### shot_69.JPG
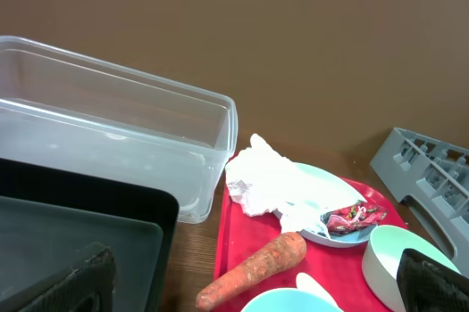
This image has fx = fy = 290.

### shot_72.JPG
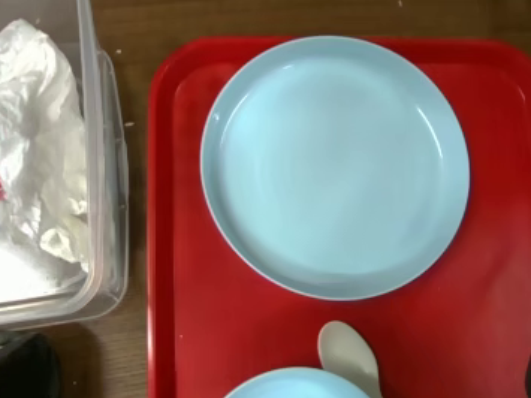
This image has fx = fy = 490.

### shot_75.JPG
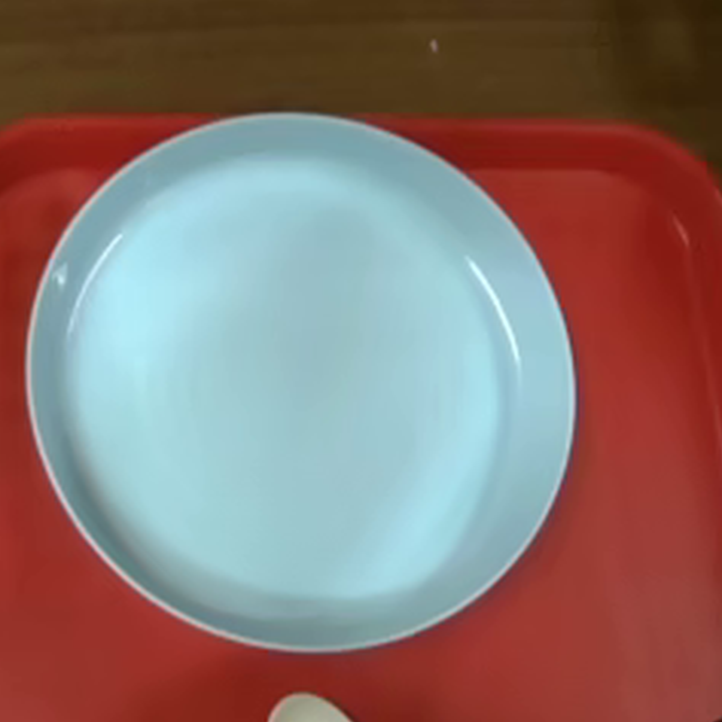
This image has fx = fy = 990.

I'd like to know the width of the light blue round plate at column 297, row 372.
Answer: approx. 0.185 m
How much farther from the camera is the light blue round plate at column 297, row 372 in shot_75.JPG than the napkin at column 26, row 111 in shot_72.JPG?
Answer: 0.085 m
